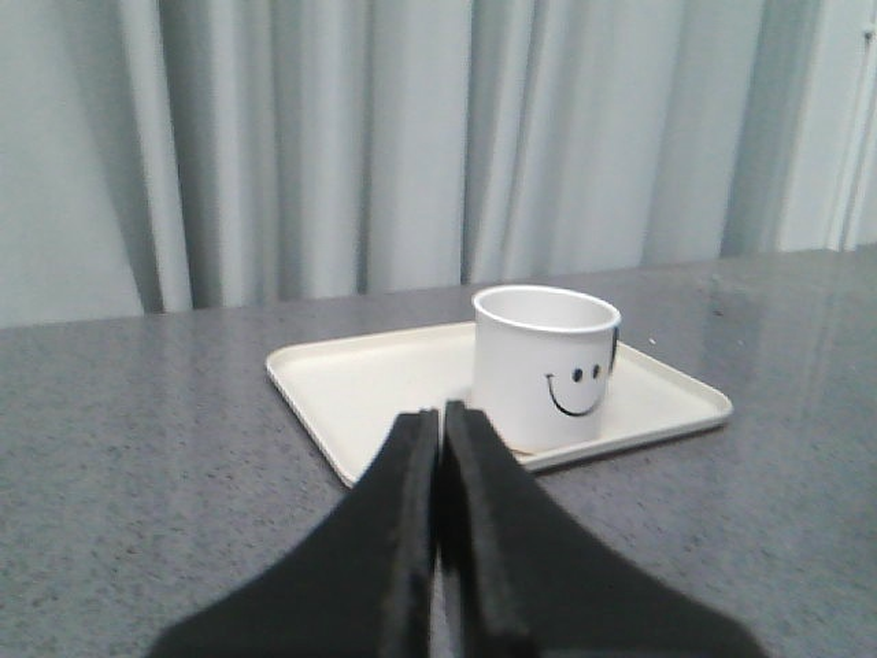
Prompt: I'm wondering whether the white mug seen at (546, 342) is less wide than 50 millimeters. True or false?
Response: False.

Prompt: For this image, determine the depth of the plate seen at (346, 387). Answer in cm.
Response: Maybe 50.7 centimeters.

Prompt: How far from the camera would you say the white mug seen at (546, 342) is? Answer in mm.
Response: It's 396 millimeters away.

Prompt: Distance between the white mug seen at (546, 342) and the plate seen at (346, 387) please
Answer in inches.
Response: Straight line: 7.0 inches.

